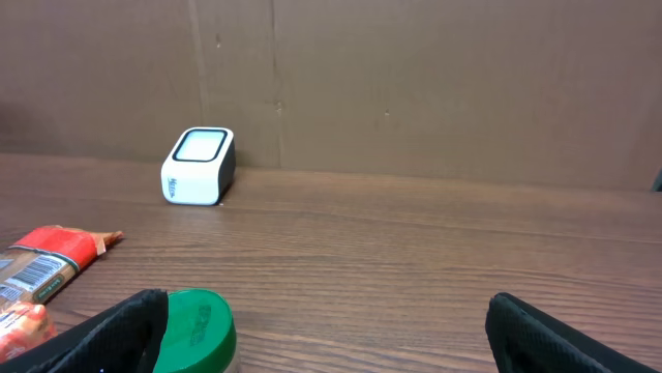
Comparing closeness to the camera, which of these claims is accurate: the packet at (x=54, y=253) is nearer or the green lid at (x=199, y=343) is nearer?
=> the green lid is nearer
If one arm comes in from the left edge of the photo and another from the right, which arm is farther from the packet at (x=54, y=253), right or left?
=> right
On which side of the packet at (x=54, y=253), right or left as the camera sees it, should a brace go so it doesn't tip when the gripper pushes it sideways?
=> left
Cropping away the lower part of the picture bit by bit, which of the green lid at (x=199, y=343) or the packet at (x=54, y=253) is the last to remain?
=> the packet
